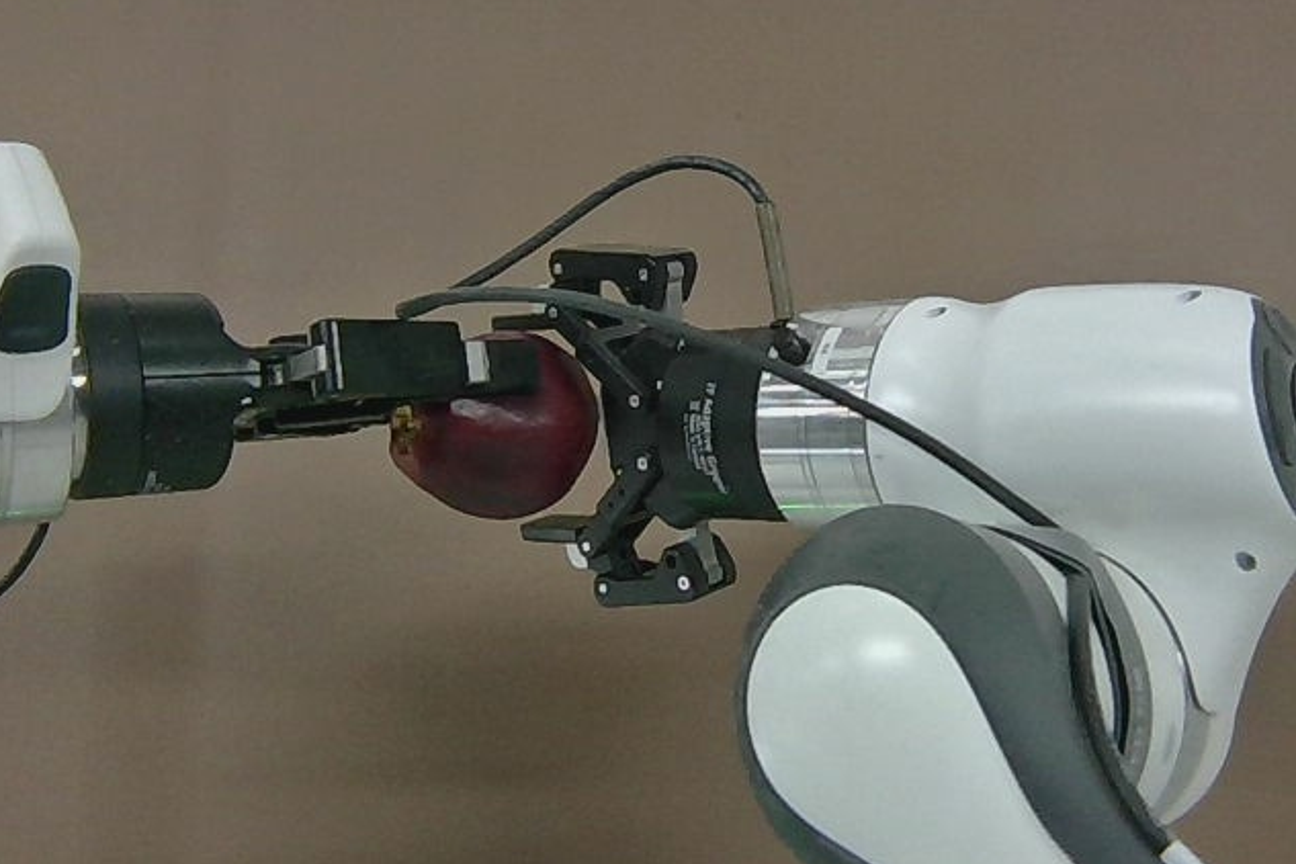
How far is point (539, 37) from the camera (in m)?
0.91
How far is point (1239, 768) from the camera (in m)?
0.85
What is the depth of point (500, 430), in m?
0.57
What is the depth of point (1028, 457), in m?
0.43
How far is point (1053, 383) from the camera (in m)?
0.42
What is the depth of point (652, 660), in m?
0.86
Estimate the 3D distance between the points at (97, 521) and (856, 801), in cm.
65.5
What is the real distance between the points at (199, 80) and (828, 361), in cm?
59.0
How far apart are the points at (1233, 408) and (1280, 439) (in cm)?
1.5
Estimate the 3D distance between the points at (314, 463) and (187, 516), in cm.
8.2
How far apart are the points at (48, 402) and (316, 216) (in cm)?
44.4
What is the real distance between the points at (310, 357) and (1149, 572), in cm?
30.0
